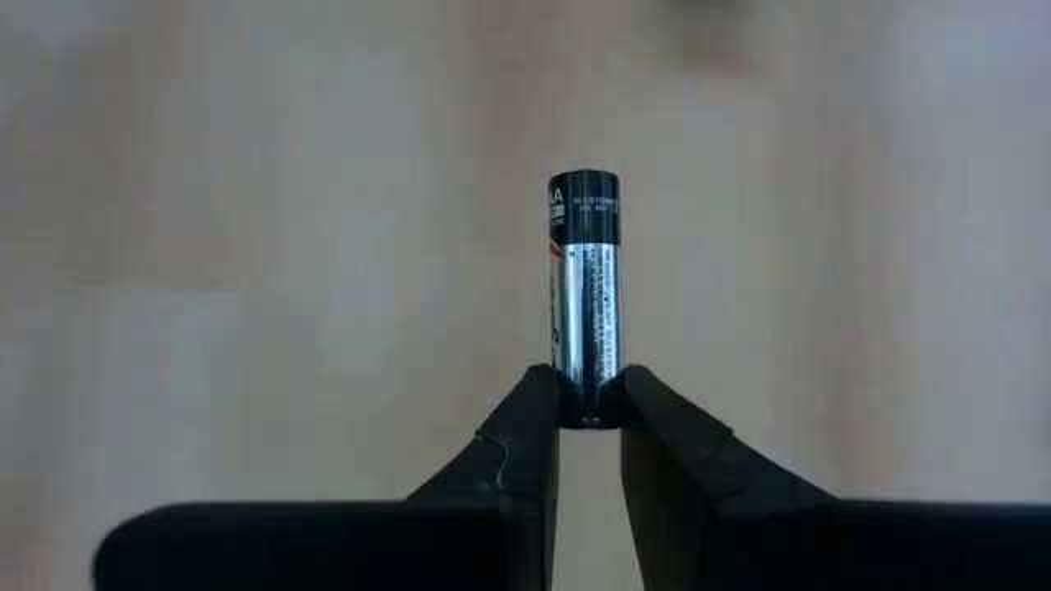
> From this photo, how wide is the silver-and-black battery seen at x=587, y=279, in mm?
12 millimetres
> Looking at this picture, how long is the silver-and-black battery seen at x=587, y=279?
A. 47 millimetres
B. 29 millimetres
A. 47 millimetres
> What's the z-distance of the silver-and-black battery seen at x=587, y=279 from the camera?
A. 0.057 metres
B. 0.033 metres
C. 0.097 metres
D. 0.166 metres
C. 0.097 metres
